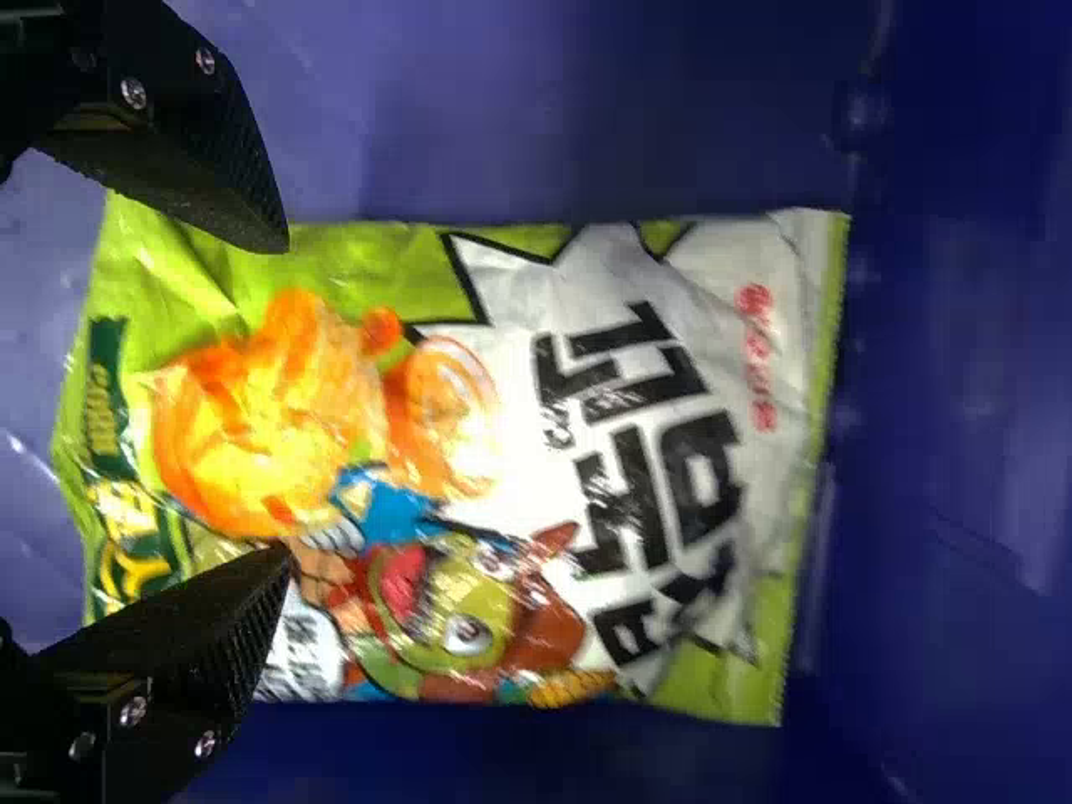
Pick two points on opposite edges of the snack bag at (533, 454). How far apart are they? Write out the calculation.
Actual size: about 22.6 cm
Endpoints: (56, 431), (812, 468)
Size in pixels = sqrt((812 - 56)^2 + (468 - 431)^2) = 757 px
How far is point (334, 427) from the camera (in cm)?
17.3
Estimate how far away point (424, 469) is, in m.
0.18
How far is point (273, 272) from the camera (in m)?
0.19
